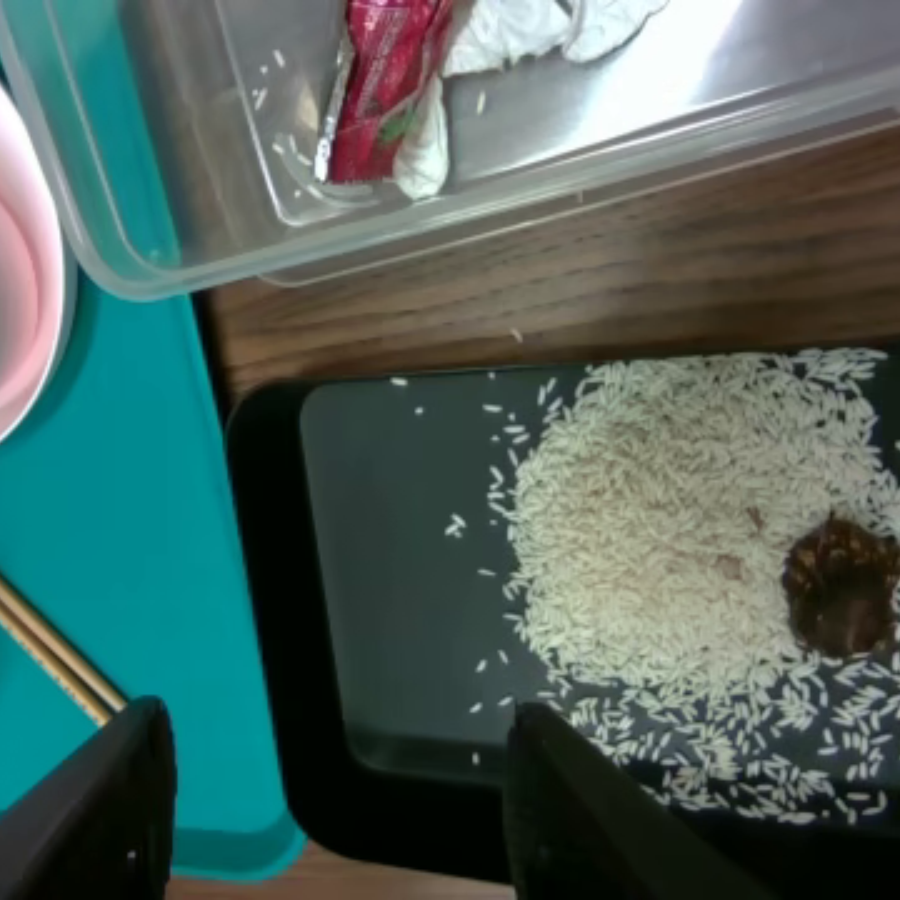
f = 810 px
Horizontally, the thin wooden chopstick at (68, 666) is offset from the gripper to the left.
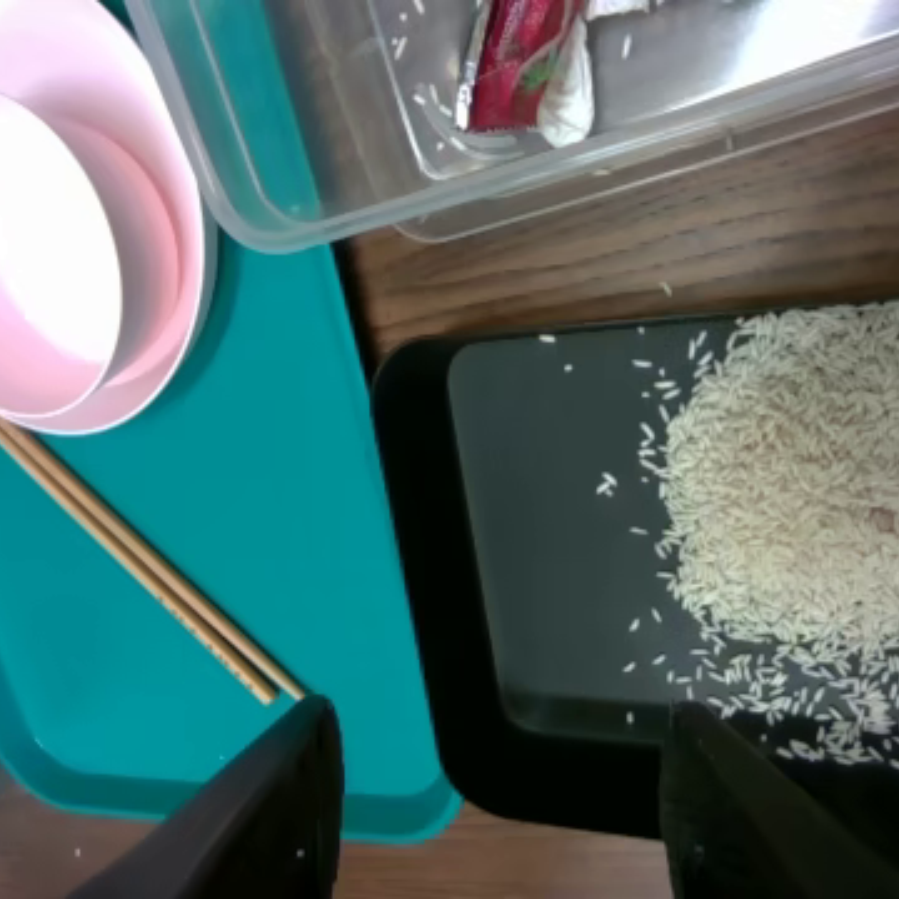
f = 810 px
Horizontally, the teal tray at (240, 473) is offset from the gripper to the left.
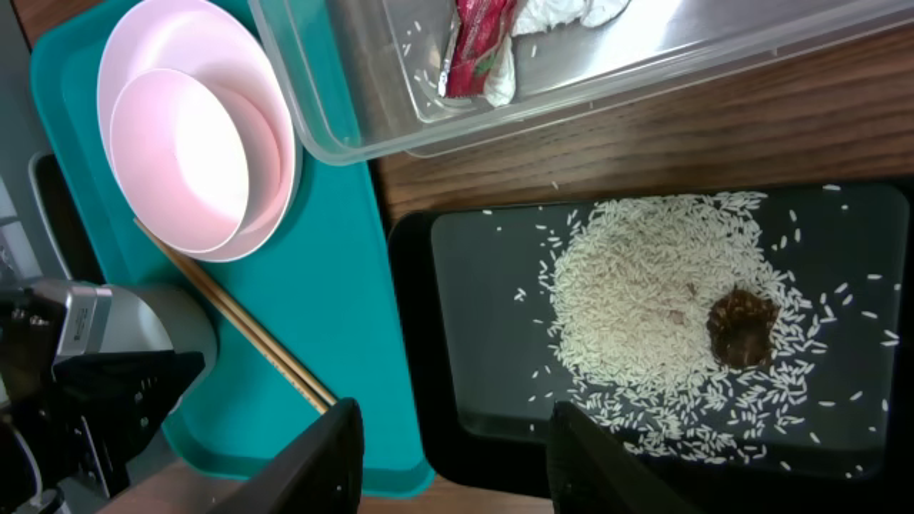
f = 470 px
Horizontally, the teal tray at (312, 286) is offset from the gripper to the left.
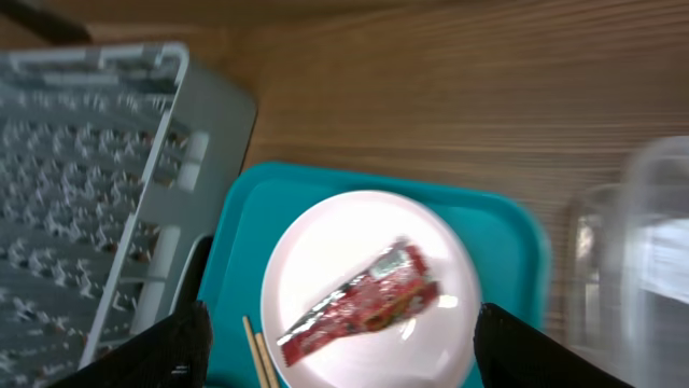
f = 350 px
Horizontally, the thin wooden chopstick at (264, 351) is offset from the gripper to the left.
